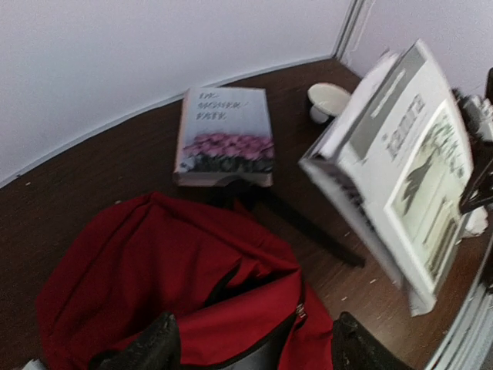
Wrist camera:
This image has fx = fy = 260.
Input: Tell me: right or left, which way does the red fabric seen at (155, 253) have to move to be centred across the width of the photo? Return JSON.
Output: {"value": "right"}
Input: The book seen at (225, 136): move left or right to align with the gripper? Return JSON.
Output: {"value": "right"}
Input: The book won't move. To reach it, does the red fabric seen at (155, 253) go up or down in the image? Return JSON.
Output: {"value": "up"}
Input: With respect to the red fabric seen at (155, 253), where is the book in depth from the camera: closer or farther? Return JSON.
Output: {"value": "farther"}
